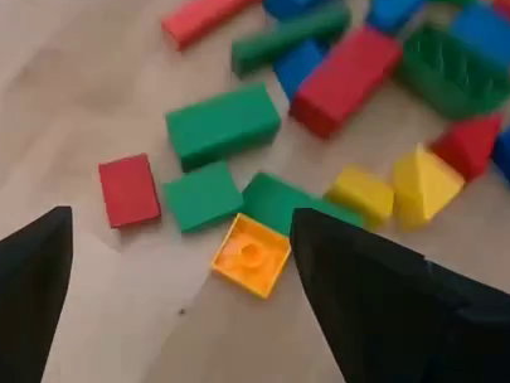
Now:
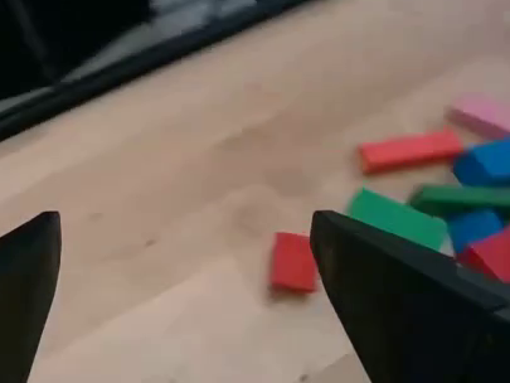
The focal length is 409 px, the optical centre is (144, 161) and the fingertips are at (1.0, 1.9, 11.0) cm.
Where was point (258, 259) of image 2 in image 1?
[96, 202]
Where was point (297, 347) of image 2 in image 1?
[165, 281]
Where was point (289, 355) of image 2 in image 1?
[157, 292]
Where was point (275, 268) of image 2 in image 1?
[109, 209]
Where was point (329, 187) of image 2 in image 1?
[144, 83]
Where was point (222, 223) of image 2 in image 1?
[41, 178]
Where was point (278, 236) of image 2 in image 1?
[103, 168]
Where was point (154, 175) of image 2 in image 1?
out of view
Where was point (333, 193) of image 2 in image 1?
[150, 89]
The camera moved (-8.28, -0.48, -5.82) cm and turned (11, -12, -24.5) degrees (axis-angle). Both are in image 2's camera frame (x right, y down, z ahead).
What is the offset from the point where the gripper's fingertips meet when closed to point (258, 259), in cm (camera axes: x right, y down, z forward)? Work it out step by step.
Same point in image 1: (96, 202)
Lens distortion: small
With the camera's turn undone = (96, 202) rotated by (-11, 12, 24.5) degrees = (149, 275)
Shift in x = 149 - 258 = -109 px
Pixels from centre = 149 - 144 = 5 px
Depth = (focal length * move right - pixels from centre * move ahead) / shift = (409 * (-8.28) - 5 * (-5.82)) / (-109) = (-3386.52 - (-29.1)) / (-109) = -3357.42 / (-109) = 30.8 cm
Right of the camera = (x - centre x) * depth / focal length = (258 - 144) * 30.8 / 409 = 8.6 cm
Down from the camera = (y - centre y) * depth / focal length = (259 - 161) * 30.8 / 409 = 7.4 cm
From the fingertips = (right, down, depth) - fingertips = (8.6, 7.4, 30.8) - (1.0, 1.9, 11.0) = (7.6, 5.5, 19.8) cm
Would closing now pinch that exact spot? no
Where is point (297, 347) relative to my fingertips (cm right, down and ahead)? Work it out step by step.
Same point in image 1: (165, 281)
Lens distortion: small
With the camera's turn undone = (165, 281) rotated by (-11, 12, 24.5) degrees = (180, 391)
Shift in x = 180 - 297 = -117 px
Pixels from centre = 180 - 144 = 36 px
Depth = (focal length * move right - pixels from centre * move ahead) / shift = (409 * (-8.28) - 36 * (-5.82)) / (-117) = (-3386.52 - (-209.52)) / (-117) = -3177 / (-117) = 27.2 cm
Right of the camera: about 10.3 cm
Down from the camera: about 12.5 cm
From the fingertips = (right, down, depth) - fingertips = (10.3, 12.5, 27.2) - (1.0, 1.9, 11.0) = (9.3, 10.6, 16.2) cm
Would closing now pinch that exact spot? no
